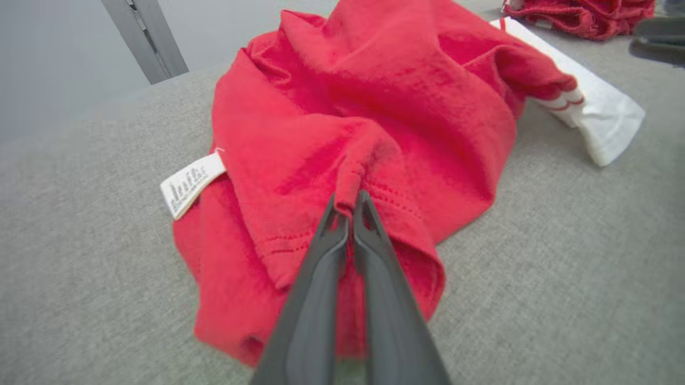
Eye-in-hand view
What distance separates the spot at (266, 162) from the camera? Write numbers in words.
one hundred fourteen millimetres

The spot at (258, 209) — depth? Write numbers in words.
one hundred millimetres

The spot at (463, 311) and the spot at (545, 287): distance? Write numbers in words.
forty millimetres

